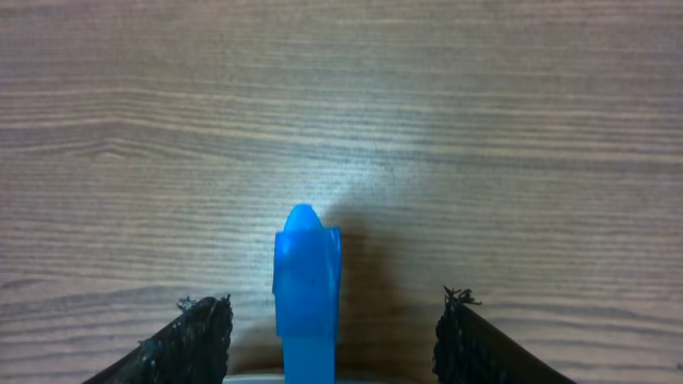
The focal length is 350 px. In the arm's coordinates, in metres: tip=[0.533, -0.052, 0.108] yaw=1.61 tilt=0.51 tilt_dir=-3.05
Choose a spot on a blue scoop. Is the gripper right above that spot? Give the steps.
Blue scoop: at (302, 282)
Where the gripper would land: (345, 264)
Error right in the picture ~ -0.013 m
Error up in the picture ~ 0.007 m, ignoring height (the point only appears below the landing spot because of the viewpoint)
Picture right, in the arm's axes = (cos(yaw), sin(yaw)) = (cos(1.61), sin(1.61)) = (-0.039, 0.999)
Picture up, in the arm's axes = (-sin(yaw), cos(yaw)) = (-0.999, -0.039)
Move = error right * picture right + error up * picture up = -0.013 * (-0.039, 0.999) + 0.007 * (-0.999, -0.039) = (-0.006, -0.013) m
Target = tip + move = (0.533, -0.052) + (-0.006, -0.013) = (0.527, -0.065) m
Distance to move = sqrt((-0.006)**2 + (-0.013)**2) = 0.014 m
Lined up (within 0.02 m)? 0.014 < 0.02, so yes
